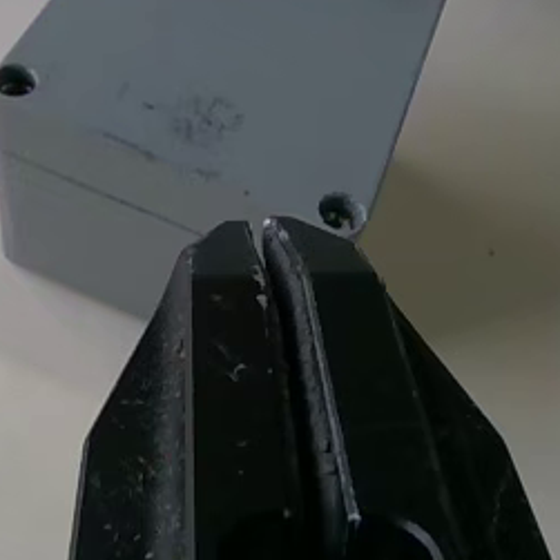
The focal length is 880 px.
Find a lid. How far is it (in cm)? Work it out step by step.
Position in the image: (226, 61)
Edge pixels: (49, 4), (399, 132)
Size in pixels = √((399 − 49)² + (132 − 4)²) = 373 px
True size ≈ 7.1 cm
Depth = focal length × true size ÷ size in pixels = 880 × 7.1 ÷ 373 = 16.8 cm
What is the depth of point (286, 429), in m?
0.063
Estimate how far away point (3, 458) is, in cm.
17.4
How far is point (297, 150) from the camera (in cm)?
15.7
